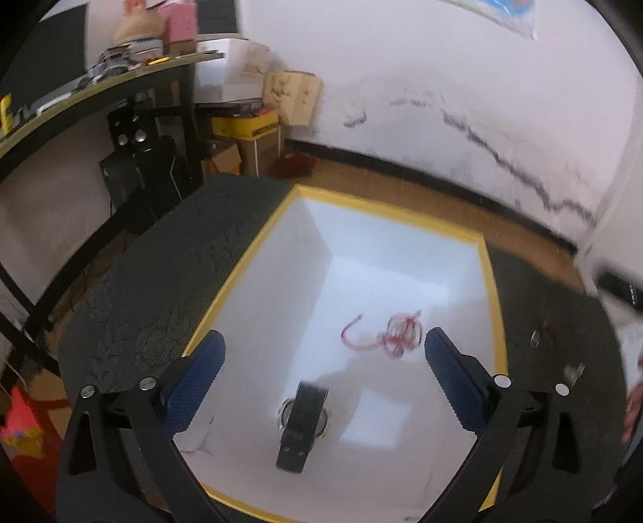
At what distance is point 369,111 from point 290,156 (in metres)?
0.56

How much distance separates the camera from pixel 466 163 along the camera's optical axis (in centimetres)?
125.8

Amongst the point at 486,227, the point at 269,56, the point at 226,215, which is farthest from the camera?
the point at 486,227

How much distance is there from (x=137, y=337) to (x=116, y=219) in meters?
1.09

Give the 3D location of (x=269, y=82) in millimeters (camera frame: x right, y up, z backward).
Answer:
(-319, 1081, -1187)

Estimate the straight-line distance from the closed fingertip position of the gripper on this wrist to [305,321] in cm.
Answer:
15.5

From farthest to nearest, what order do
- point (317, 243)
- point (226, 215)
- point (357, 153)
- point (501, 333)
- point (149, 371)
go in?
point (357, 153), point (226, 215), point (317, 243), point (149, 371), point (501, 333)

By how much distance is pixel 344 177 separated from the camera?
1440mm

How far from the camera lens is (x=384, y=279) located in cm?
33.1

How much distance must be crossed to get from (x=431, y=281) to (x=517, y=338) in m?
0.18

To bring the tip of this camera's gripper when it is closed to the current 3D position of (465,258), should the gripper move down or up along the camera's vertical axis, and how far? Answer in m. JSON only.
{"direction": "up", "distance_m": 0.037}

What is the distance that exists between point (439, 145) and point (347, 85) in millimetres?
655

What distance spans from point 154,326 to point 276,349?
0.525 ft

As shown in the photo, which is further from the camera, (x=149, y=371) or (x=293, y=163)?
(x=293, y=163)

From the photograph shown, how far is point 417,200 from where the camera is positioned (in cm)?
134.8

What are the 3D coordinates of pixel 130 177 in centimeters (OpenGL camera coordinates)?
(-74.8, 32.3, -70.5)

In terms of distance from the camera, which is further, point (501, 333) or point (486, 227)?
point (486, 227)

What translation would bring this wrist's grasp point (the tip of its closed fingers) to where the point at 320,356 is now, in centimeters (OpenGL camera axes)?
(-0.2, -6.9, -12.2)

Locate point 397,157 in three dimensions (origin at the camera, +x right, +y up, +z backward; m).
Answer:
(0.480, 0.653, -1.417)

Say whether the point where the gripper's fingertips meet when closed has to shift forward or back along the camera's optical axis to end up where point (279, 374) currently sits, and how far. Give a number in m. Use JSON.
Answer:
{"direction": "forward", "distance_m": 0.103}

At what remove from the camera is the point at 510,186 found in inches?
47.82

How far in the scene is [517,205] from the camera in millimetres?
1262

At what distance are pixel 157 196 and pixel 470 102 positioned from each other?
1650mm

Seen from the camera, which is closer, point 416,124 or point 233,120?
point 233,120

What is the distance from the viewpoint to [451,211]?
1324 millimetres

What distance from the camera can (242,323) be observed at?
0.742ft

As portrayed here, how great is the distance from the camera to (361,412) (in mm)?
212
